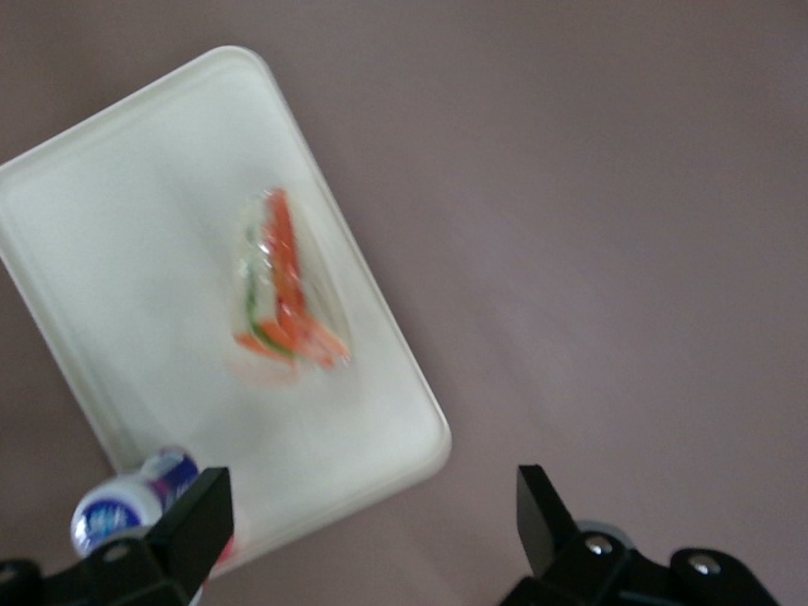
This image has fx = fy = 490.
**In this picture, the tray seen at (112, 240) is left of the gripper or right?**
left

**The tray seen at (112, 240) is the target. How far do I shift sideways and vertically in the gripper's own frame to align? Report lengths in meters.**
left 0.237, then up 0.074

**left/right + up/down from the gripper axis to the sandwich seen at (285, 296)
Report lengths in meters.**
left 0.088, then up 0.030

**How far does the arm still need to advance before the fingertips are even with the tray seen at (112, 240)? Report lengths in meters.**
0.254

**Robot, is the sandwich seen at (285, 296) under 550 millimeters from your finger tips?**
yes

